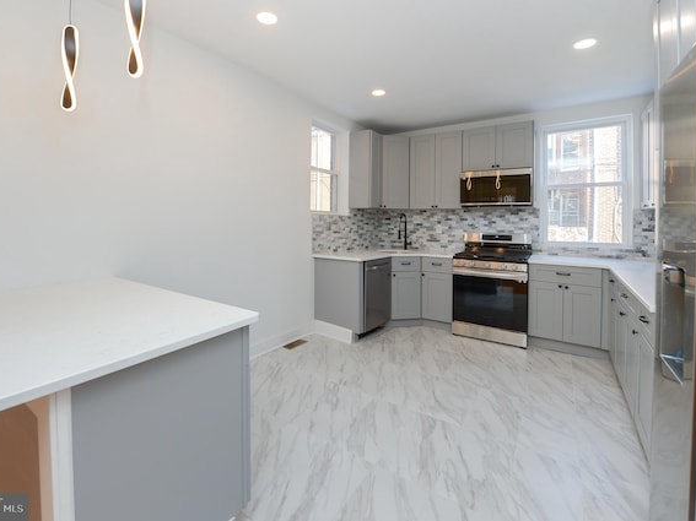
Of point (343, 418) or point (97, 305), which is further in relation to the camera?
point (343, 418)

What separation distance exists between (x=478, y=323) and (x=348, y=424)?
2255mm

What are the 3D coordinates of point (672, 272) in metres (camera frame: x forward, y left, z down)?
(1.16, -1.00, 0.04)

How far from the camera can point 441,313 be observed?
4.31 meters

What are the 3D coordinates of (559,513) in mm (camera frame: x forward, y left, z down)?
(1602, -912, 1094)

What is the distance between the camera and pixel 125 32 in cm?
228

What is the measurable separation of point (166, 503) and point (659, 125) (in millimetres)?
2119

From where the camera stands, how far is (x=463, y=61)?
2.98 metres

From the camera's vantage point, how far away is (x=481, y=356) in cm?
350

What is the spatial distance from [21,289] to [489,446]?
266 cm

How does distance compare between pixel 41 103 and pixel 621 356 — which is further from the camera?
pixel 621 356

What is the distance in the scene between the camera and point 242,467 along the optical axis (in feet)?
4.69

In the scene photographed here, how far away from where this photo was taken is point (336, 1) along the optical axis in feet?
7.21

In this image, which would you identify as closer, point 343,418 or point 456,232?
point 343,418

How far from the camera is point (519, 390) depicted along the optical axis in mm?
2783

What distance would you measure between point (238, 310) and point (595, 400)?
8.59 ft

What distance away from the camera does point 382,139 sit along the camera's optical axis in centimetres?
472

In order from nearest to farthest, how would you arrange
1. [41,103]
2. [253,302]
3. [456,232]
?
[41,103]
[253,302]
[456,232]

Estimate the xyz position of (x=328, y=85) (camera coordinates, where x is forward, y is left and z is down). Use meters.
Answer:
(3.46, 0.19, -1.68)

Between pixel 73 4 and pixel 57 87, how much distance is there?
1.68 feet

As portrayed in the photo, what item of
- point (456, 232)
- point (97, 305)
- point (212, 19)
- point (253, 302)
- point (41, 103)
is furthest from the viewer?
point (456, 232)

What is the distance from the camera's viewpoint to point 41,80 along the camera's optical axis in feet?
6.29

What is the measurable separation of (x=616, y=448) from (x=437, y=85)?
10.2ft
